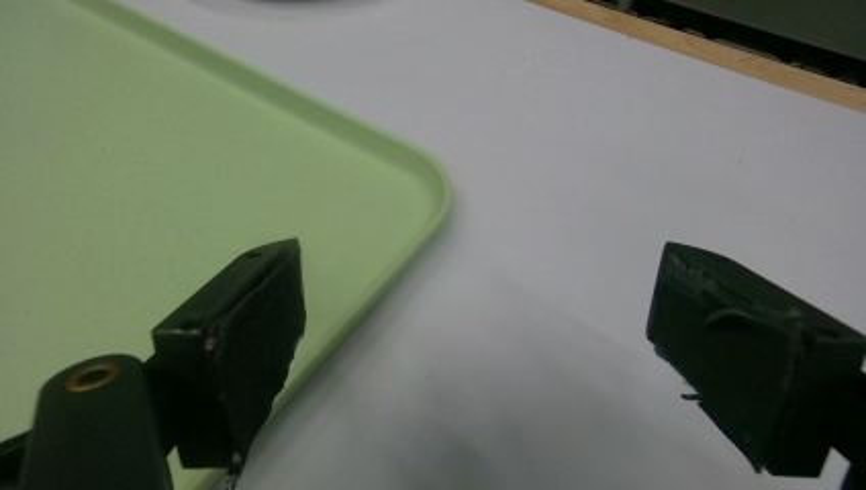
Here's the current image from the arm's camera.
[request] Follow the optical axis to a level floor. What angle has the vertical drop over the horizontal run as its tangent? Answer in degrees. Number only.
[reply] 50
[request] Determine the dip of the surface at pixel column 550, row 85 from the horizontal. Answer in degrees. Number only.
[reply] 0
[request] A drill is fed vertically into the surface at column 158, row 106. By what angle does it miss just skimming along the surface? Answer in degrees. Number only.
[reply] 89
